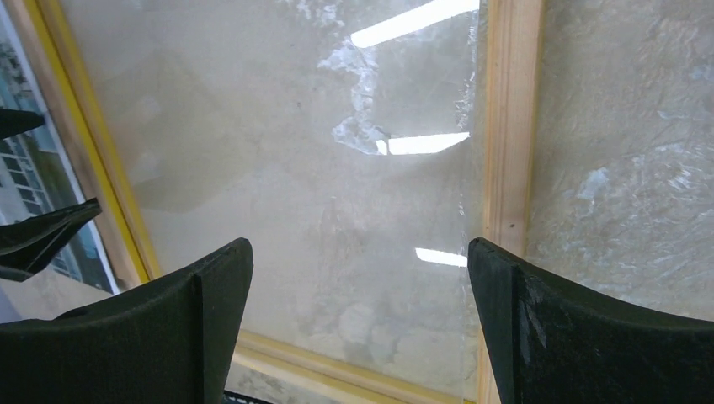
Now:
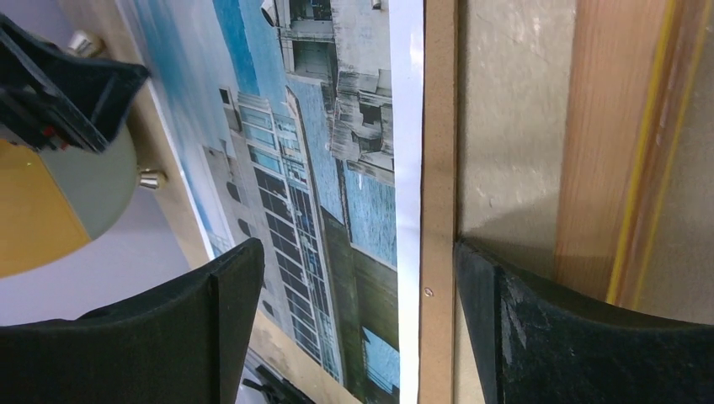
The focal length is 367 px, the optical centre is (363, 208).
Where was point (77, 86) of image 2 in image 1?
out of view
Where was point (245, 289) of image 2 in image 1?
on the gripper
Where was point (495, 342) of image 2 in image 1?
on the gripper
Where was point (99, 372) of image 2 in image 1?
on the gripper
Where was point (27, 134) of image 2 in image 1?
out of view
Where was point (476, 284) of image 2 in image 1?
on the gripper
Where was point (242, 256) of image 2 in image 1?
on the gripper
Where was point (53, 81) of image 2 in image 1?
out of view
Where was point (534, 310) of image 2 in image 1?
on the gripper
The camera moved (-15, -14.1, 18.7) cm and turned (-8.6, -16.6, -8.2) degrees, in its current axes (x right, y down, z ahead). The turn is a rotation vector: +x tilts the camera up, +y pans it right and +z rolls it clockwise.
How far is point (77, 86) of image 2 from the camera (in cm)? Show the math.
In image 1: out of view, so can't triangulate
Estimated depth ≈ 23.8 cm
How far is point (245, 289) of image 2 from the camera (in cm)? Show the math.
In image 1: it moves with the camera, so can't triangulate
Estimated depth ≈ 12.4 cm
